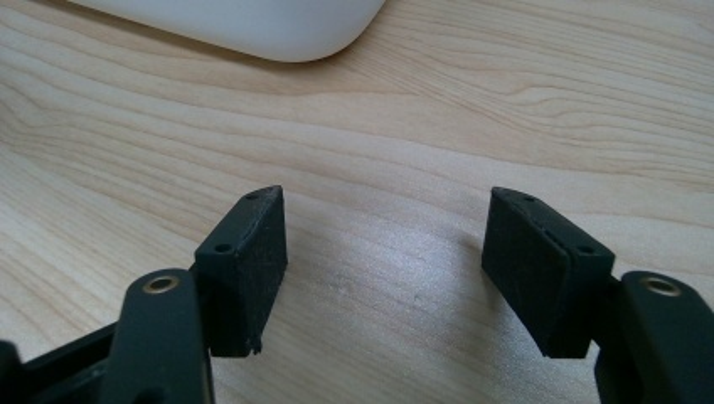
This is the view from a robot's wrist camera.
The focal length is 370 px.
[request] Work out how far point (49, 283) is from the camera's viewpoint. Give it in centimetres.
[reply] It's 10.3 centimetres away.
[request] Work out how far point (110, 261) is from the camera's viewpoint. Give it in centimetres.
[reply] It's 10.6 centimetres away.
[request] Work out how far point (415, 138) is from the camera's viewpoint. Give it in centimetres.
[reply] It's 12.8 centimetres away.
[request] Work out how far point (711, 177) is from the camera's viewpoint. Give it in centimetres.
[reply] It's 12.1 centimetres away.
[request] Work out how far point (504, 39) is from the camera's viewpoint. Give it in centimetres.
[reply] It's 15.5 centimetres away.
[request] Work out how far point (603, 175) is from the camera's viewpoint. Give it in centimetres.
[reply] It's 12.1 centimetres away.
